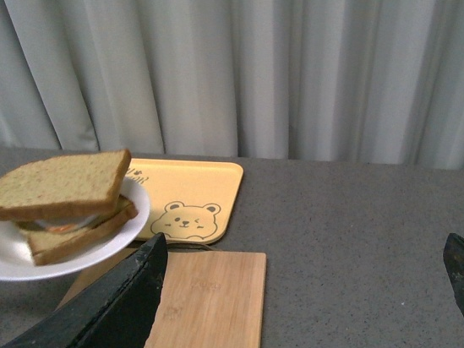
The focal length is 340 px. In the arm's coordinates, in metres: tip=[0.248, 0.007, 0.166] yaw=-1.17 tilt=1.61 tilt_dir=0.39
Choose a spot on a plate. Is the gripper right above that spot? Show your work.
Plate: pixel (18, 267)
Going straight down, the gripper lands: below the picture
Gap right in the picture ≈ -0.282 m
Gap up in the picture ≈ 0.186 m
Picture right, in the arm's axes = (cos(yaw), sin(yaw)) = (cos(-1.17), sin(-1.17)) = (0.390, -0.921)
Picture up, in the arm's axes = (-sin(yaw), cos(yaw)) = (0.921, 0.390)
Move = gap right × picture right + gap up × picture up = -0.282 × (0.390, -0.921) + 0.186 × (0.921, 0.390) = (0.061, 0.332) m
New position = tip + move = (0.248, 0.007) + (0.061, 0.332) = (0.309, 0.339) m
Length of the move = √(0.061² + 0.332²) = 0.338 m
Lined up (within 0.02 m)? 0.338 ≥ 0.02, so no
